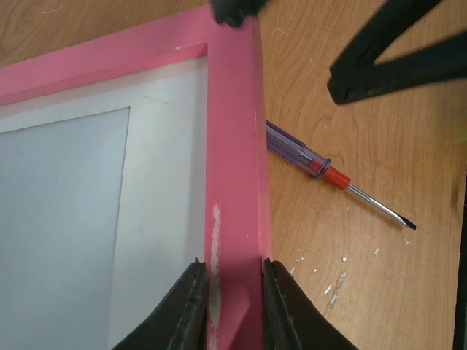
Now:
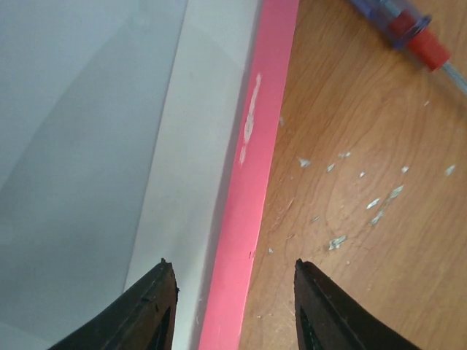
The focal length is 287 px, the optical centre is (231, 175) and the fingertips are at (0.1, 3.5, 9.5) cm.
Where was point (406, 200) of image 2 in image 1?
[351, 281]
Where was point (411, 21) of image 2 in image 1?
[319, 164]
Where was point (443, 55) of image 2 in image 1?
[345, 180]
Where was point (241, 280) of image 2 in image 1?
out of view
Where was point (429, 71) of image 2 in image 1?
[341, 190]
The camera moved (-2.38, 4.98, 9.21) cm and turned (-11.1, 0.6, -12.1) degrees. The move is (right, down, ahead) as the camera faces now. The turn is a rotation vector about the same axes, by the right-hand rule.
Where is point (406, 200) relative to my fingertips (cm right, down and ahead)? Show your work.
Match in image 1: (351, 281)
Lens distortion: small
With the camera's turn undone = (351, 281) rotated by (11.1, -0.6, 12.1) degrees = (323, 242)
Disparity in x = 323 - 406 = -83 px
Pixels from centre = 323 - 231 = 92 px
Depth = (focal length * move right - pixels from centre * move ahead) / disparity = (287 * (-2.38) - 92 * 9.21) / (-83) = (-683.06 - 847.32) / (-83) = -1530.38 / (-83) = 18.4 cm
Right of the camera ≈ 11.4 cm
Down from the camera ≈ 1.6 cm
From the fingertips = (right, down, depth) - fingertips = (11.4, 1.6, 18.4) - (0.1, 3.5, 9.5) = (11.3, -1.9, 8.9) cm
Would the fingertips close on that exact spot? no
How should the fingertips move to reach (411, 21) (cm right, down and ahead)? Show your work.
Match in image 1: (319, 164)
Lens distortion: small
With the camera's turn undone = (319, 164) rotated by (11.1, -0.6, 12.1) degrees = (324, 127)
Disparity in y = 127 - 21 = 106 px
Pixels from centre = 127 - 175 = -48 px
Depth = (focal length * move down - pixels from centre * move ahead) / disparity = (287 * 4.98 - (-48) * 9.21) / 106 = (1429.26 - (-442.08)) / 106 = 1871.34 / 106 = 17.7 cm
Right of the camera ≈ 11.3 cm
Down from the camera ≈ -9.7 cm
From the fingertips = (right, down, depth) - fingertips = (11.3, -9.7, 17.7) - (0.1, 3.5, 9.5) = (11.2, -13.2, 8.2) cm
Would the fingertips close on that exact spot? no
